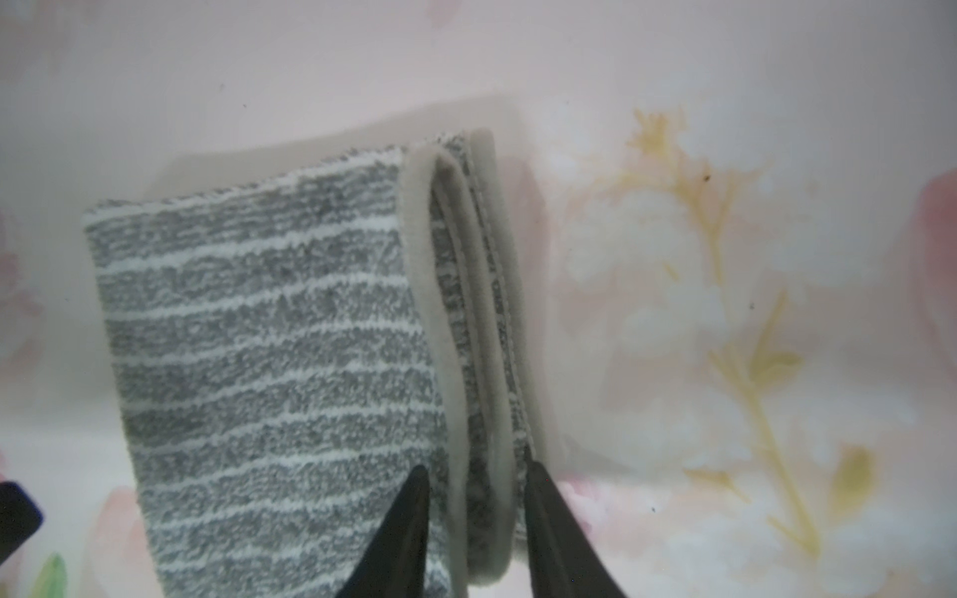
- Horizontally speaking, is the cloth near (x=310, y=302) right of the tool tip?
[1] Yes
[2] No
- 2
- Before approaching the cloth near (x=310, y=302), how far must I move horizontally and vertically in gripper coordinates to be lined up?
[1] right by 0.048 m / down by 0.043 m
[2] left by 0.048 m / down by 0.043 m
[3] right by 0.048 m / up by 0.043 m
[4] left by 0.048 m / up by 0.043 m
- 4
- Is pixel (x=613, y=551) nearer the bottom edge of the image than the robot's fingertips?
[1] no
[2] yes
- 2
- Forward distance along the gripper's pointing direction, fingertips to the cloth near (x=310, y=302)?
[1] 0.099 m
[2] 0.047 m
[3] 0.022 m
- 3
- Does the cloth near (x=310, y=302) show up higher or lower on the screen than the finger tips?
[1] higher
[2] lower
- 1
